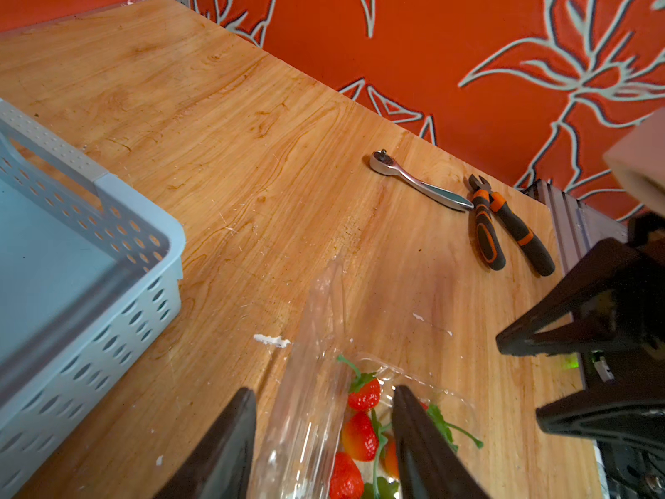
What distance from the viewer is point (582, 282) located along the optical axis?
15.6cm

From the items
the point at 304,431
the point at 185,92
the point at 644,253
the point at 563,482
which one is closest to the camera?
the point at 644,253

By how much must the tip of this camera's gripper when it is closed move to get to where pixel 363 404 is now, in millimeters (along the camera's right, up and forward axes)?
(25, -54, 104)

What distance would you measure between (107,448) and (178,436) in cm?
3.7

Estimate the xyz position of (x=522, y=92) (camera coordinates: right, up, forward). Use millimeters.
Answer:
(283, 220, 421)

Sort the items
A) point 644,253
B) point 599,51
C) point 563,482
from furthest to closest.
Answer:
point 599,51 → point 563,482 → point 644,253

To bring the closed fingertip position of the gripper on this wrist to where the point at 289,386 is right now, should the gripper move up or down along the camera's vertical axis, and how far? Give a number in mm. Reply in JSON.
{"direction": "down", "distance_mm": 45}

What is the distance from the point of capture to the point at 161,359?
0.614ft

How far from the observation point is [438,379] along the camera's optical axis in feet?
0.80

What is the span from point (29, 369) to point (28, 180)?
119 millimetres

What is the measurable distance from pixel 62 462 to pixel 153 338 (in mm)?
69

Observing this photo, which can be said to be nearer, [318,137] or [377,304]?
[377,304]

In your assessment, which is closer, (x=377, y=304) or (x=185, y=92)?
(x=377, y=304)

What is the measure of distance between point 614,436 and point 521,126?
1.461 ft

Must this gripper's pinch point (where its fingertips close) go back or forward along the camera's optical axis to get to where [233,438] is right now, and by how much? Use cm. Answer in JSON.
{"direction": "back", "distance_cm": 2.2}

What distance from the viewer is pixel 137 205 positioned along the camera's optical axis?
14.9 centimetres

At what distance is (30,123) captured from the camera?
0.15 meters

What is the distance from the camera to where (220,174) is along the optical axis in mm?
284

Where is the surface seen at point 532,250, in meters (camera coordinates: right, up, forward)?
(0.251, 0.000, 0.361)

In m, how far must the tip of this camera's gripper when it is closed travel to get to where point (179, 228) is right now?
0.11

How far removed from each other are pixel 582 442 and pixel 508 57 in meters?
0.44

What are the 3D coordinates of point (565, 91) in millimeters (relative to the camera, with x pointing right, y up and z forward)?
(333, 212, 405)

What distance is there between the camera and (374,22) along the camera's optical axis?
419 millimetres

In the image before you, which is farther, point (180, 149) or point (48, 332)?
point (180, 149)

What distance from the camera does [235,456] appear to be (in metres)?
0.08

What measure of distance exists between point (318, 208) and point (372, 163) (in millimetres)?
107

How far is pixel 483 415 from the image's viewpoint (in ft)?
0.79
